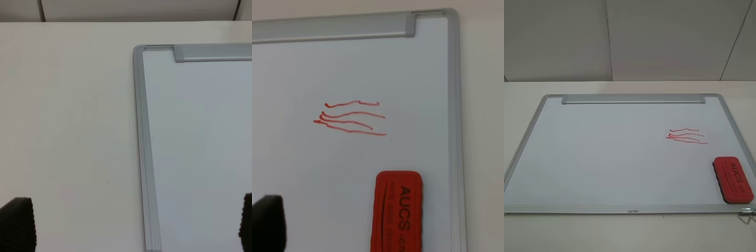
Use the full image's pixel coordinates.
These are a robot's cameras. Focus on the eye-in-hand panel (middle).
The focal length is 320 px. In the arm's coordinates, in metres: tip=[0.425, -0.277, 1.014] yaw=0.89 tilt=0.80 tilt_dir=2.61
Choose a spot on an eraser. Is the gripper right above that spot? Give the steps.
Eraser: at (397, 209)
Going straight down, the gripper lands at: (415, 241)
Offset right in the image ≈ -0.021 m
Offset up in the image ≈ 0.035 m
Image right, in the arm's axes = (cos(yaw), sin(yaw)) = (cos(0.89), sin(0.89)) = (0.629, 0.777)
Image up, in the arm's axes = (-sin(yaw), cos(yaw)) = (-0.777, 0.629)
Move = offset right * image right + offset up * image up = -0.021 * (0.629, 0.777) + 0.035 * (-0.777, 0.629) = (-0.040, 0.006) m
New position = tip + move = (0.425, -0.277) + (-0.040, 0.006) = (0.385, -0.271) m
Length of the move = sqrt((-0.040)^2 + 0.006^2) = 0.040 m
Lined up (within 0.02 m)? 0.040 >= 0.02, so no
